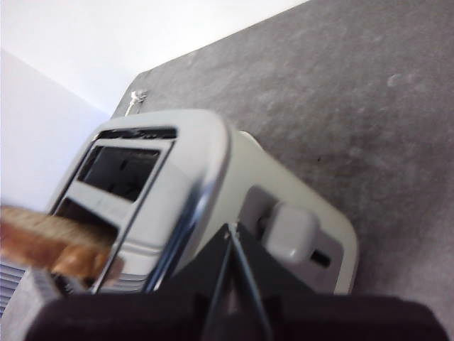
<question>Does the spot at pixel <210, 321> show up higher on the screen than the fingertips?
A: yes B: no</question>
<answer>B</answer>
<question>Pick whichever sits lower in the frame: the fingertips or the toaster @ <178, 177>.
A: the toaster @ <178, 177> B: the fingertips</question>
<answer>B</answer>
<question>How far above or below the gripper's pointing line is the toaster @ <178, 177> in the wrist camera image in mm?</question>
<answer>up 7 mm</answer>
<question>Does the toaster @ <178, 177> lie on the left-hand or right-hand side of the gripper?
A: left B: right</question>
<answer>A</answer>
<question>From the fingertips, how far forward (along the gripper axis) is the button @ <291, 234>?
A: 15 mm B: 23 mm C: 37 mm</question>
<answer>C</answer>
